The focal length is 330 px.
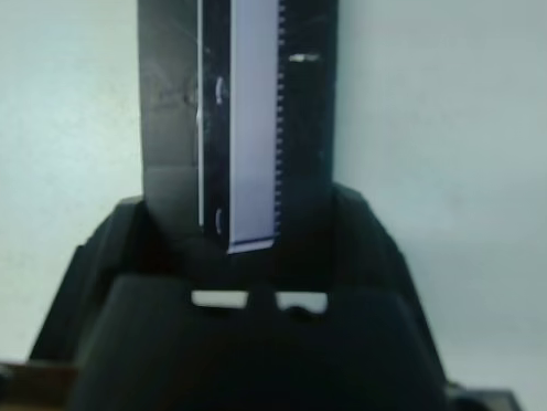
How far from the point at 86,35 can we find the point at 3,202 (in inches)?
2.76

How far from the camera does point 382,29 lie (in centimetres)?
12.5

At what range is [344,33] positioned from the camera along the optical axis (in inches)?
4.91

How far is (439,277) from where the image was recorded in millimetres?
128

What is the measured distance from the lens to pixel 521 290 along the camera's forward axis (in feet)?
0.43

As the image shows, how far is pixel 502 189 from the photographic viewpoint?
130 mm

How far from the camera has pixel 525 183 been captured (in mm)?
130

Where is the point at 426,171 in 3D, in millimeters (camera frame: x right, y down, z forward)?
(55, -12, 127)

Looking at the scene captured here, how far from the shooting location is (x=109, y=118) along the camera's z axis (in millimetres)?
117

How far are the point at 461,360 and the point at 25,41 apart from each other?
204 mm

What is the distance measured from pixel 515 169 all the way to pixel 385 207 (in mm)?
49

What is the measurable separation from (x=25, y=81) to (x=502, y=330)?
203 mm

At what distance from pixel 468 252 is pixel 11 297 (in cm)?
17.5

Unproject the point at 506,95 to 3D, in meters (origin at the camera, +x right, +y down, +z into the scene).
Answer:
(0.084, -0.039, 0.129)

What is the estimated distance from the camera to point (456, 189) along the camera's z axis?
12.8cm

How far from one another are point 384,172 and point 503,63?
57 millimetres

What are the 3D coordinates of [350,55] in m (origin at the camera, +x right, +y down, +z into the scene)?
(0.027, -0.054, 0.125)

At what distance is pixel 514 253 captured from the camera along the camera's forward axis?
130 millimetres
